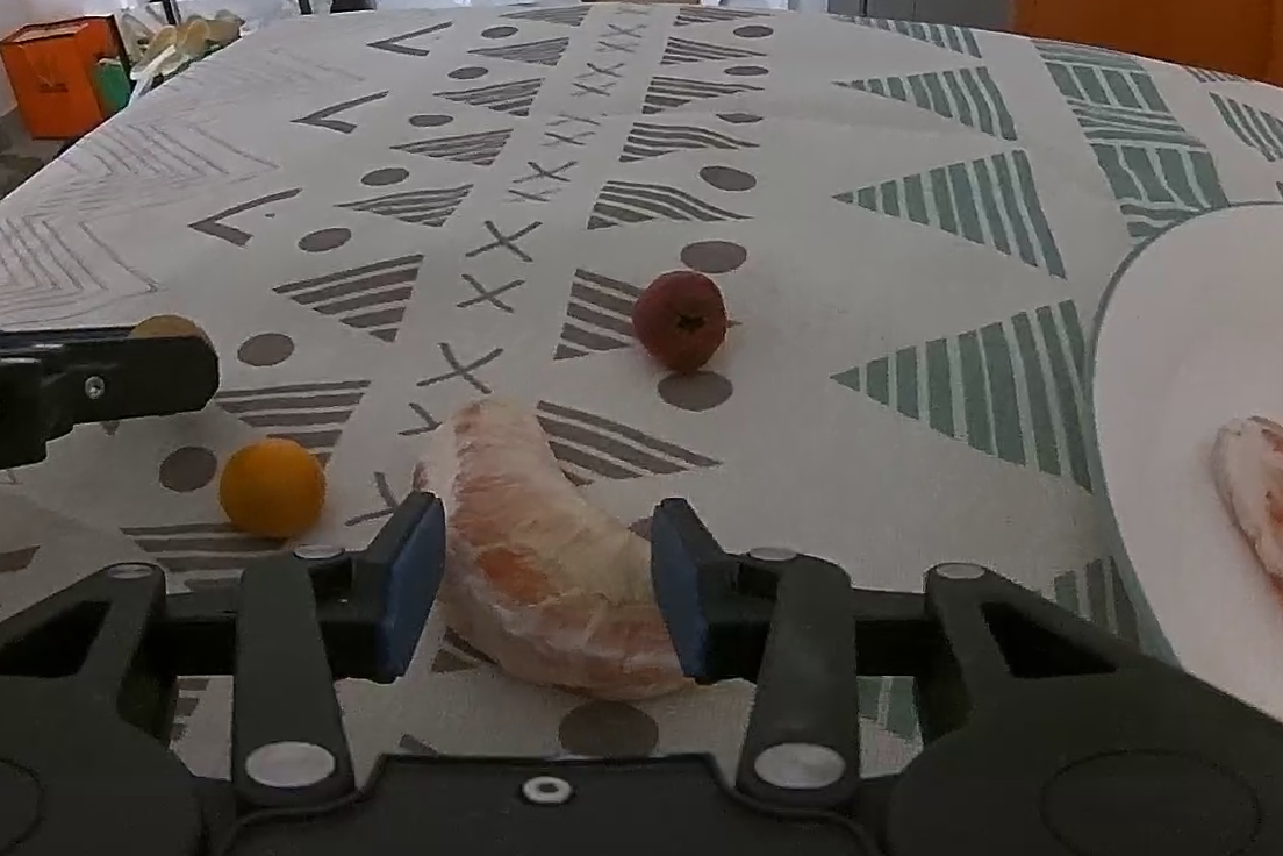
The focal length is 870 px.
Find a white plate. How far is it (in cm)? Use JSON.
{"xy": [1248, 308], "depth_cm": 17.5}
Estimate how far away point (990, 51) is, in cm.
35.2
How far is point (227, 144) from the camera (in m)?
0.370
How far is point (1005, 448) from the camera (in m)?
0.184
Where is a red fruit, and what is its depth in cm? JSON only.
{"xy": [680, 319], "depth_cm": 21.6}
